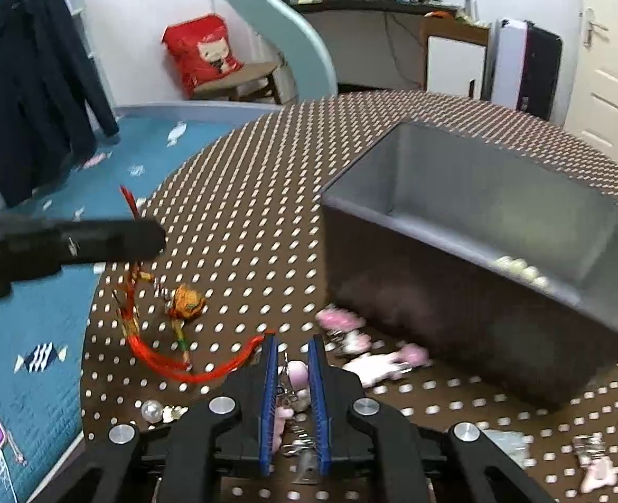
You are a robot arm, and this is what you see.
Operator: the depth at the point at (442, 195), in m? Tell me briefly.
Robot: Estimated at 0.2 m.
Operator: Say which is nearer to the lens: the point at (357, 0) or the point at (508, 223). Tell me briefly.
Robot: The point at (508, 223) sits closer.
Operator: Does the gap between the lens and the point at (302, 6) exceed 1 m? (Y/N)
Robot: Y.
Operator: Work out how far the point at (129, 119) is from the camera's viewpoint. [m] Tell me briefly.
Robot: Maybe 1.2 m.
